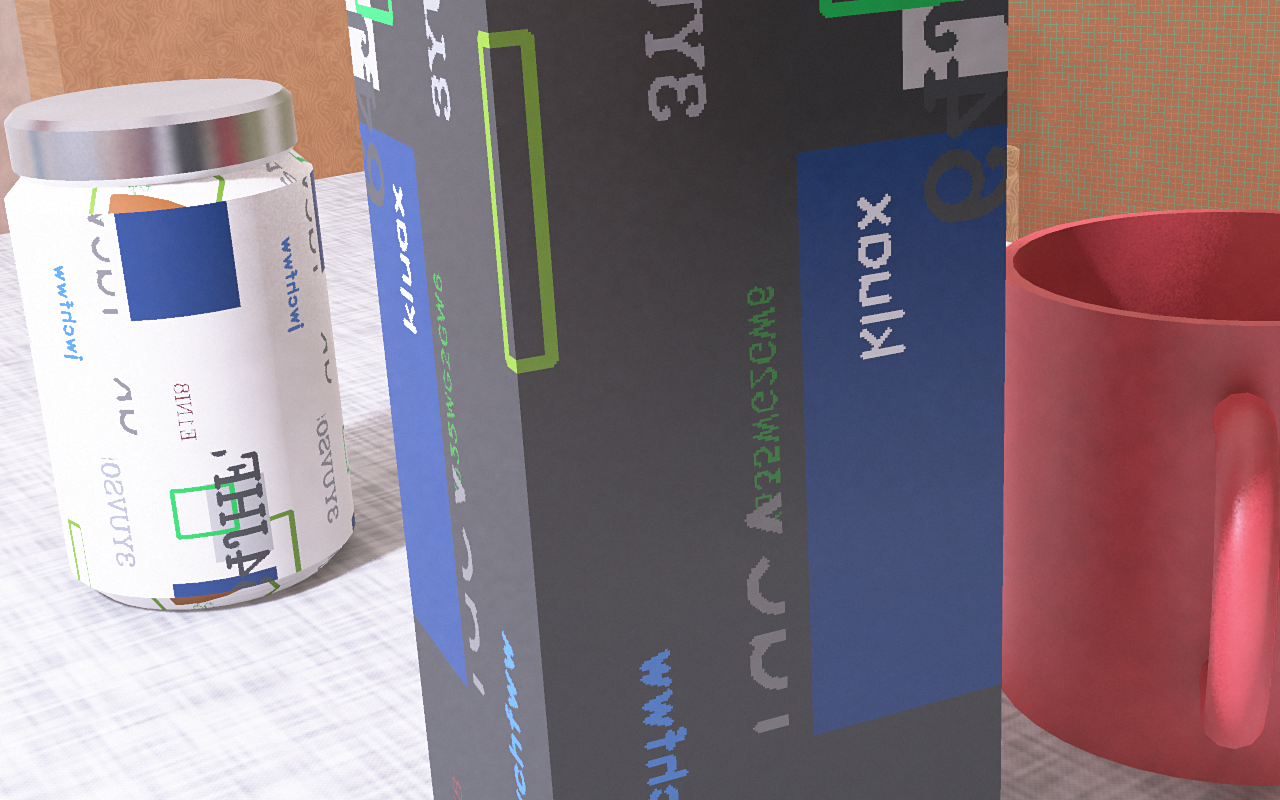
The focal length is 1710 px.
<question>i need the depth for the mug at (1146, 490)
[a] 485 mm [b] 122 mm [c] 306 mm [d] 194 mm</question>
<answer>c</answer>
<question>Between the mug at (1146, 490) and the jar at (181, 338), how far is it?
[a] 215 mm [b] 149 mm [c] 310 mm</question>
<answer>a</answer>
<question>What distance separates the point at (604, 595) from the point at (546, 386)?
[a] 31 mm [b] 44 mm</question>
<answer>a</answer>
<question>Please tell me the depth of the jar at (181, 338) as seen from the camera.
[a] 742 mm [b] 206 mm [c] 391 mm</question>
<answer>c</answer>
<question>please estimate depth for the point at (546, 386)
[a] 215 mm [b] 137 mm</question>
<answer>a</answer>
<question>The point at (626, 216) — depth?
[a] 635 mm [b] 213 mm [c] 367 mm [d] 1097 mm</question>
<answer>b</answer>
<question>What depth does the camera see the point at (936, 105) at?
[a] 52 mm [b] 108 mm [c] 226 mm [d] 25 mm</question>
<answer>c</answer>
